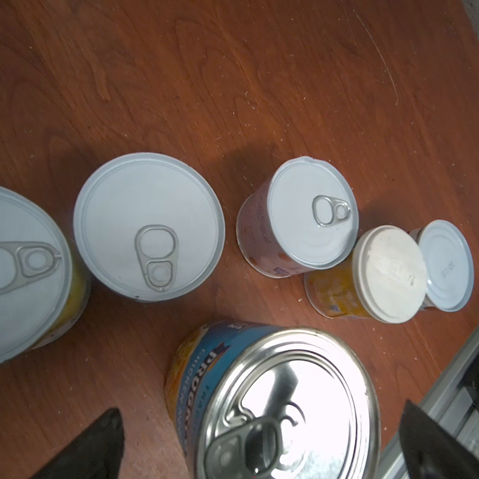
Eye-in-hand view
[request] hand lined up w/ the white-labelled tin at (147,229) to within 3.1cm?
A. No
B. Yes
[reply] A
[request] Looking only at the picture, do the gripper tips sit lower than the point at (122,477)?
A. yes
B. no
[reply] B
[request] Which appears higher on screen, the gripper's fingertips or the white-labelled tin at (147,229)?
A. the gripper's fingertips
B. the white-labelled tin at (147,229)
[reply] B
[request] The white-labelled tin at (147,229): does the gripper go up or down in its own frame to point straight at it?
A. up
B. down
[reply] A
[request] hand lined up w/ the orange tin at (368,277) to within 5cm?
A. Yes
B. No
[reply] B
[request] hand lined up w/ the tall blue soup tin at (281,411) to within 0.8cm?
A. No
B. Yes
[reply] A
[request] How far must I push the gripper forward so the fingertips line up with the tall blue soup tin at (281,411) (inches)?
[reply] 0.7in
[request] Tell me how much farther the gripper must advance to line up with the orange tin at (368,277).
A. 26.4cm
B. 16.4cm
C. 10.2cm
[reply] C
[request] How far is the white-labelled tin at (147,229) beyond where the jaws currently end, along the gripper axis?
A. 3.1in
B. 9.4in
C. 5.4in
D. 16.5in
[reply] A
